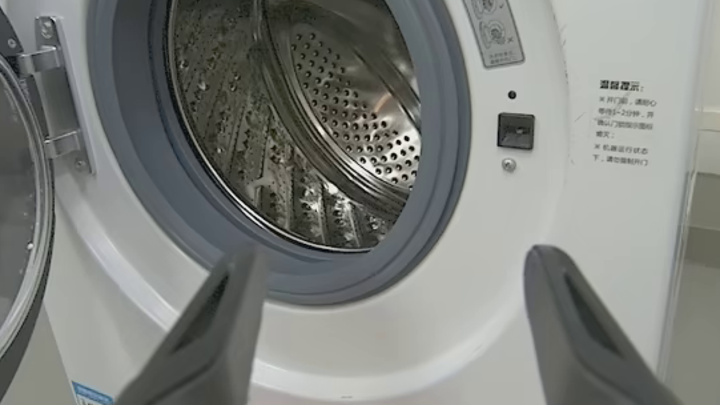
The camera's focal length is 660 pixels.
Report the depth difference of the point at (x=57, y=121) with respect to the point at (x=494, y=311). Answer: About 0.123 m
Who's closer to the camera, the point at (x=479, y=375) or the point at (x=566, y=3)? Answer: The point at (x=566, y=3)
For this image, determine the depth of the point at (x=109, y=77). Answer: About 0.547 m
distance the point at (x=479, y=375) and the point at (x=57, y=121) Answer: About 0.411 m
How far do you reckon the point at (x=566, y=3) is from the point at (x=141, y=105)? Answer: About 0.382 m
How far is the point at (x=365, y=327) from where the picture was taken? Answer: About 0.517 m
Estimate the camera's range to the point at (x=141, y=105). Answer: About 0.578 m
